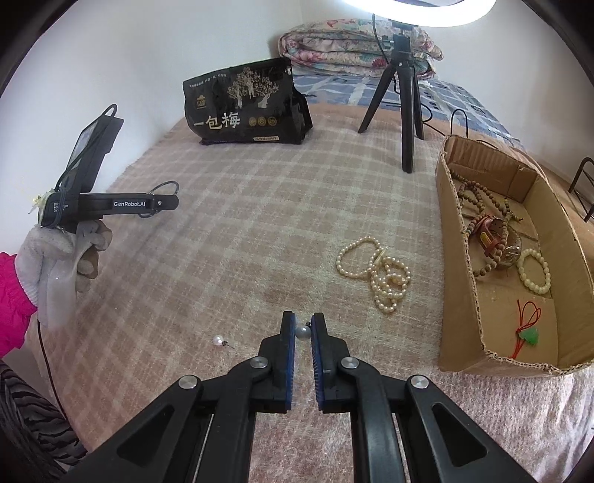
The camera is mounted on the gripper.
how far is the point at (453, 376) from the pearl earring near (303, 331) in real life
[A] 0.185 meters
[B] 0.122 meters
=> [B]
What's the depth of the pearl earring near (303, 331) in this frame?
[A] 0.188 meters
[B] 0.074 meters
[C] 0.118 meters
=> [C]
I'd like the distance from the camera to the cardboard box near (457, 260).
[A] 0.132 meters
[B] 0.074 meters
[C] 0.023 meters
[D] 0.042 meters
=> [A]
If you measured from the camera, how much farther would the point at (482, 179) be than the point at (444, 190)?
[A] 0.018 meters
[B] 0.039 meters
=> [B]
What's the distance from my viewpoint to the point at (302, 124)?
[A] 0.157 meters
[B] 0.227 meters
[C] 0.328 meters
=> [C]
Need to know if the point at (391, 171) is further from the camera than the point at (430, 373).
[A] No
[B] Yes
=> [B]
How far is the point at (453, 376) from me, looking through this camera?
[A] 0.272 meters
[B] 0.123 meters
[C] 0.183 meters
=> [B]
Where along the depth axis is the point at (410, 135), counting from the camera?
[A] 1.017 meters
[B] 0.252 meters
[C] 0.506 meters
[D] 2.043 meters
=> [B]
